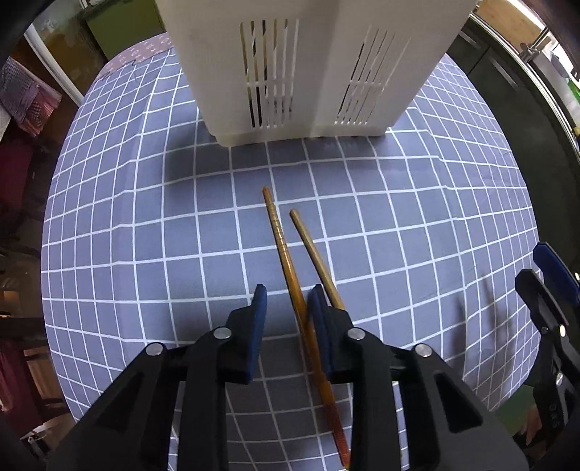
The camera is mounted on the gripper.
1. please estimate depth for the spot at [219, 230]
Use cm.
13.6 centimetres.
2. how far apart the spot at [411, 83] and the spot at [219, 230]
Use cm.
15.0 centimetres.
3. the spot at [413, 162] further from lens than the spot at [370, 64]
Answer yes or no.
Yes.
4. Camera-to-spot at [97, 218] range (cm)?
13.3 centimetres.
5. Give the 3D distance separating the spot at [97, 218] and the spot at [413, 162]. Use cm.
26.5 centimetres.
